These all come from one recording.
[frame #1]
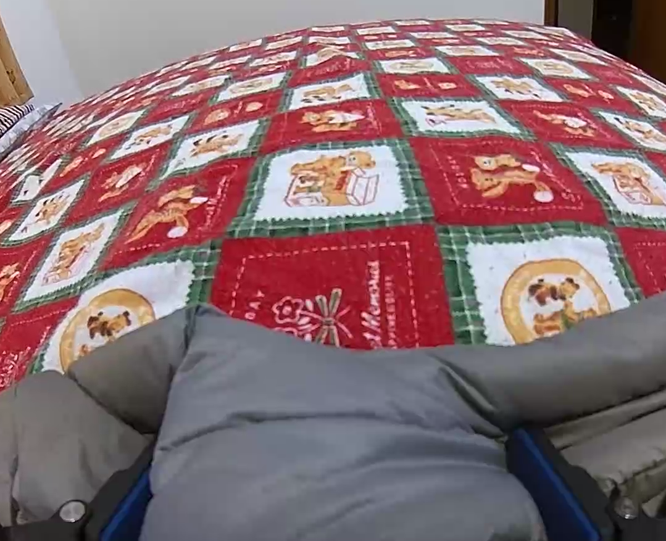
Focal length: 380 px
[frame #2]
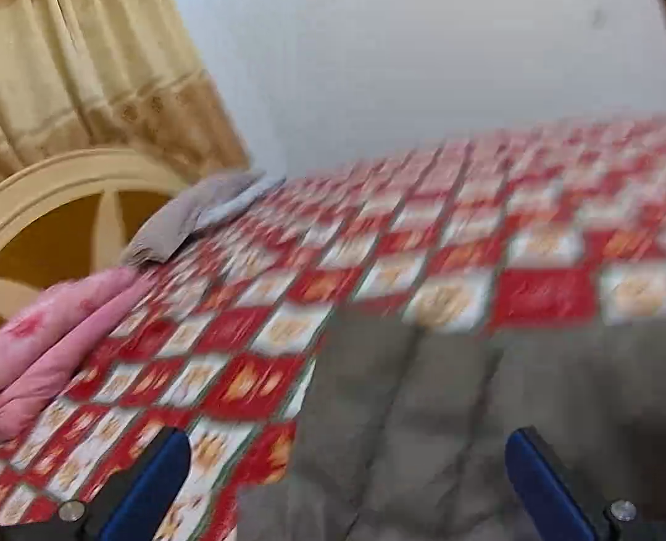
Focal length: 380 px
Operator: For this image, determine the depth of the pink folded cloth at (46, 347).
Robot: About 57.4 centimetres from the camera.
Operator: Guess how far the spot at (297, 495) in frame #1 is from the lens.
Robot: It's roughly 6.3 centimetres from the lens.
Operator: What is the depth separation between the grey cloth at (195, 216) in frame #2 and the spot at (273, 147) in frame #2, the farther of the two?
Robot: Around 105.8 centimetres deeper.
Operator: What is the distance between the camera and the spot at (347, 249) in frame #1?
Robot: 15.6 centimetres or so.
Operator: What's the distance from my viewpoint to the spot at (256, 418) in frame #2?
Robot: Around 31.5 centimetres.
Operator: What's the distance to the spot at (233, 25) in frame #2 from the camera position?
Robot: Roughly 199.8 centimetres from the viewpoint.
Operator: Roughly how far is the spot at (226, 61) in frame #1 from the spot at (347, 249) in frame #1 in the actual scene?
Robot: Somewhere around 63.2 centimetres.
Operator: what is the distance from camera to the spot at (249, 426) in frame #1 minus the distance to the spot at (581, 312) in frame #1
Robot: Roughly -4.0 centimetres.
